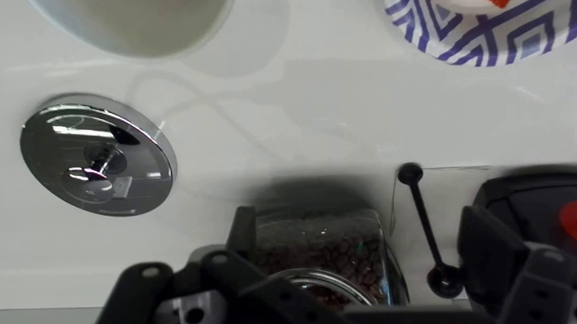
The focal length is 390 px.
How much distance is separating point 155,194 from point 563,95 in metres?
0.342

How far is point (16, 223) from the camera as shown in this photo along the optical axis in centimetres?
41.6

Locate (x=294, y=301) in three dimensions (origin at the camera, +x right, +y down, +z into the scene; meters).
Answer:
(0.001, 0.032, 0.089)

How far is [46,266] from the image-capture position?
0.465 metres

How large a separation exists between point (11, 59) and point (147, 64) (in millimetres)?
102

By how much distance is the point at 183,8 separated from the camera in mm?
195

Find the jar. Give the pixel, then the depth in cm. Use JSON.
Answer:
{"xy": [317, 241], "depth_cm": 29.6}

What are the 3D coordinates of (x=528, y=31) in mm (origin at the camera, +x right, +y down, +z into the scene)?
(144, -79, 237)

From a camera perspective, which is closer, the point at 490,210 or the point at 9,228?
the point at 490,210

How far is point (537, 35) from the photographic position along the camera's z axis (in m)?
0.234

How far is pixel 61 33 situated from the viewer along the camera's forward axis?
10.93 inches

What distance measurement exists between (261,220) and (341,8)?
0.603ft

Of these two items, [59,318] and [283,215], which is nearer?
[283,215]

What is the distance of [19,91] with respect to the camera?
12.19 inches

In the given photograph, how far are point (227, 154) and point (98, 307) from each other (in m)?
0.330

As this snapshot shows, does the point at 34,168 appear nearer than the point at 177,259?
Yes

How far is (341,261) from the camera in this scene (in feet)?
0.933

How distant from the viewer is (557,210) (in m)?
0.294
